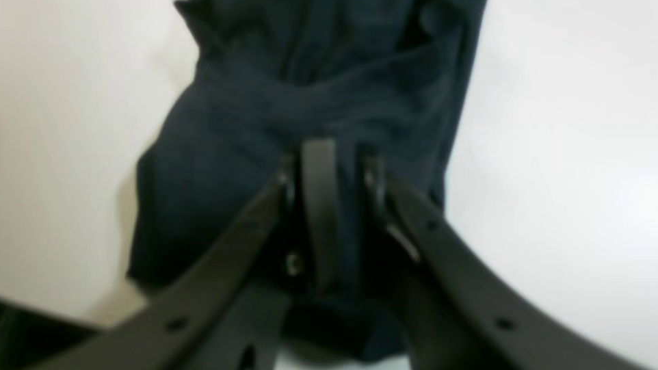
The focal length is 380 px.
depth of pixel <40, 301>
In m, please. approximately 0.218 metres
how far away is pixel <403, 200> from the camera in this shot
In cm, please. approximately 8.9 centimetres
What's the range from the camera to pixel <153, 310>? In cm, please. approximately 6.2 centimetres
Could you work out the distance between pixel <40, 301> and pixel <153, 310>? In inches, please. approximately 8.3 inches
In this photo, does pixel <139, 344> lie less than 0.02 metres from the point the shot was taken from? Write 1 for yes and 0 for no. 0
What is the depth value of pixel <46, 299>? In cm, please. approximately 21.7 centimetres
